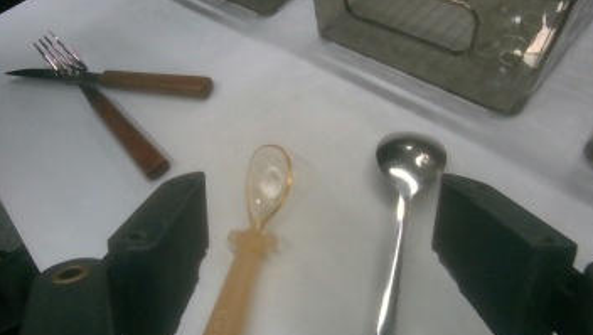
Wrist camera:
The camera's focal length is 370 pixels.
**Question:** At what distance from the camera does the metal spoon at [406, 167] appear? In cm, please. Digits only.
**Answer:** 19.7

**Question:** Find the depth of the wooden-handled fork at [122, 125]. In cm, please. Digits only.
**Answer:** 25.3

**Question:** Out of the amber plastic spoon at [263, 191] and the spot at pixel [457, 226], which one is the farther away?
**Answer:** amber plastic spoon at [263, 191]

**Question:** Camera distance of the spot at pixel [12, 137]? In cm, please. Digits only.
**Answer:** 27.9

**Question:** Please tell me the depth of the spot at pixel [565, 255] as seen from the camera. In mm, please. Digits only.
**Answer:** 67

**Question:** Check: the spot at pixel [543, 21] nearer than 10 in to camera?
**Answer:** yes

